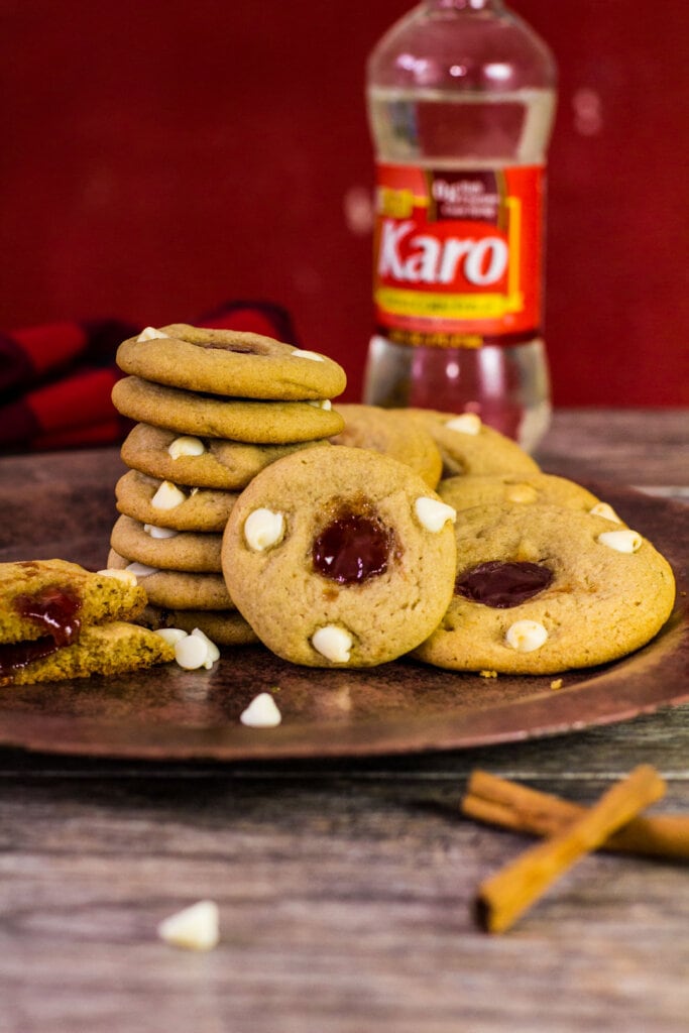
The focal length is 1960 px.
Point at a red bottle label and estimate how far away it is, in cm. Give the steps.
Pixel: (458, 255)
Edge pixels: (447, 346), (468, 170)
Size in pixels = √((468 − 447)² + (346 − 170)²) = 177 px
Physical size ≈ 7.5 cm
Distance = focal length × physical size ÷ size in pixels = 1960 × 7.5 ÷ 177 = 83.1 cm
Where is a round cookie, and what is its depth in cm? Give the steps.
Pixel: (549, 592)
Edge pixels: (449, 606), (673, 577)
Size in pixels = √((673 − 449)² + (606 − 577)²) = 226 px
Physical size ≈ 6.8 cm
Distance = focal length × physical size ÷ size in pixels = 1960 × 6.8 ÷ 226 = 59.0 cm
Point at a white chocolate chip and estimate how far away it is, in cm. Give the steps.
Pixel: (192, 927)
Edge pixels: (158, 935), (218, 920)
Size in pixels = √((218 − 158)² + (935 − 920)²) = 62 px
Physical size ≈ 1.5 cm
Distance = focal length × physical size ÷ size in pixels = 1960 × 1.5 ÷ 62 = 47.4 cm
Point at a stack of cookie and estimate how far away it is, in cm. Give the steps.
Pixel: (205, 457)
Edge pixels: (155, 627), (245, 333)
Size in pixels = √((245 − 155)² + (627 − 333)²) = 307 px
Physical size ≈ 9.5 cm
Distance = focal length × physical size ÷ size in pixels = 1960 × 9.5 ÷ 307 = 60.7 cm
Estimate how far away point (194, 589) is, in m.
0.61
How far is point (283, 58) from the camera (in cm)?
108.2
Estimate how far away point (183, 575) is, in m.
0.61
